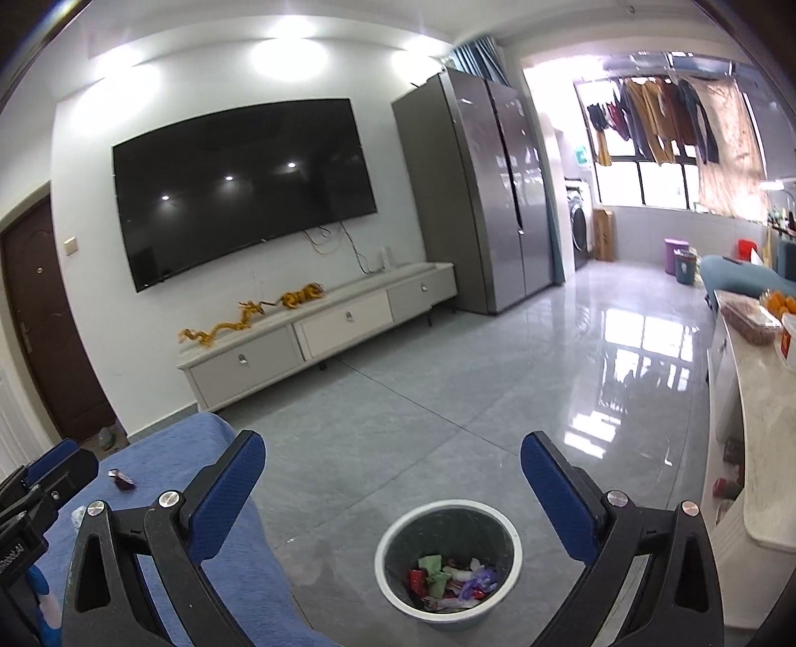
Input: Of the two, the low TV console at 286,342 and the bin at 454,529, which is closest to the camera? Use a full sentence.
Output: Of the low TV console at 286,342 and the bin at 454,529, the one in front from the camera's view is the bin.
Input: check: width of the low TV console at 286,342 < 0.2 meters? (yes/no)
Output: no
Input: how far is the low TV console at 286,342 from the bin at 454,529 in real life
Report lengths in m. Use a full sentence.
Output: Measured point to point, the bin at 454,529 and the low TV console at 286,342 are 1.260 meters apart.
